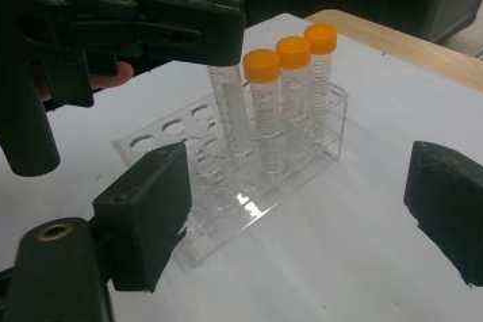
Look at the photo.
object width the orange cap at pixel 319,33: 1.7 cm
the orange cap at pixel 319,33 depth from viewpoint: 17.9 cm
